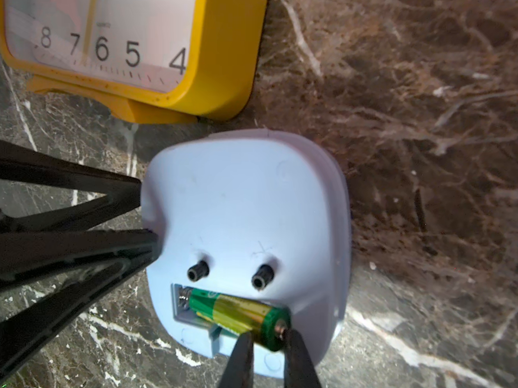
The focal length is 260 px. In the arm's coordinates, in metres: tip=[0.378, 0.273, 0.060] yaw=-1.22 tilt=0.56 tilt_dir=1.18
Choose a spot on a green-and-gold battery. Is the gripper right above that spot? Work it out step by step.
Green-and-gold battery: pixel (239, 315)
Spot straight below the gripper: (268, 343)
Gap right in the picture ≈ -0.012 m
Gap up in the picture ≈ 0.008 m
Picture right, in the arm's axes = (cos(yaw), sin(yaw)) = (cos(-1.22), sin(-1.22)) = (0.344, -0.939)
Picture up, in the arm's axes = (-sin(yaw), cos(yaw)) = (0.939, 0.344)
Move = gap right × picture right + gap up × picture up = -0.012 × (0.344, -0.939) + 0.008 × (0.939, 0.344) = (0.003, 0.014) m
Target = tip + move = (0.378, 0.273) + (0.003, 0.014) = (0.381, 0.287) m
Distance to move = √(0.003² + 0.014²) = 0.014 m
Lined up (within 0.02 m)? 0.014 < 0.02, so yes
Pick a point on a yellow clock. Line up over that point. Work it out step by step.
Yellow clock: pixel (133, 30)
Spot straight below the gripper: (268, 343)
Gap right in the picture ≈ -0.074 m
Gap up in the picture ≈ 0.119 m
Picture right, in the arm's axes = (cos(yaw), sin(yaw)) = (cos(-1.22), sin(-1.22)) = (0.344, -0.939)
Picture up, in the arm's axes = (-sin(yaw), cos(yaw)) = (0.939, 0.344)
Move = gap right × picture right + gap up × picture up = -0.074 × (0.344, -0.939) + 0.119 × (0.939, 0.344) = (0.086, 0.110) m
Target = tip + move = (0.378, 0.273) + (0.086, 0.110) = (0.464, 0.383) m
Distance to move = √(0.086² + 0.110²) = 0.140 m
Lined up before moving (within 0.02 m)? 0.140 ≥ 0.02, so no
